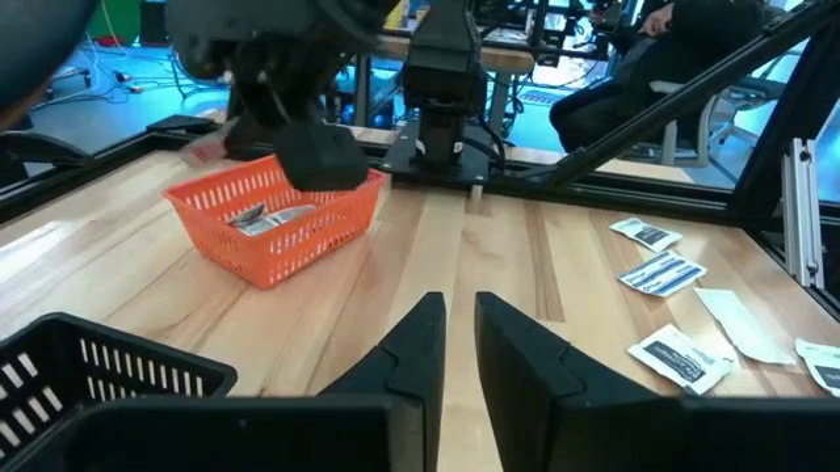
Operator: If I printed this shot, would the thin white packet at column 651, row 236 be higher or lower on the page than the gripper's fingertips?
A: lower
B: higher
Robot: B: higher
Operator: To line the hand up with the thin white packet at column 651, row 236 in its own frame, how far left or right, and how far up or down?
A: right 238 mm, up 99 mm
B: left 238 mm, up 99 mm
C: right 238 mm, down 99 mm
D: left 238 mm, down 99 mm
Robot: C: right 238 mm, down 99 mm
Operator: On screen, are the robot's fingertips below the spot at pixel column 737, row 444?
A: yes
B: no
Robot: B: no
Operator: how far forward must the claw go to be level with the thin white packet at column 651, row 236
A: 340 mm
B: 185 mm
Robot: A: 340 mm
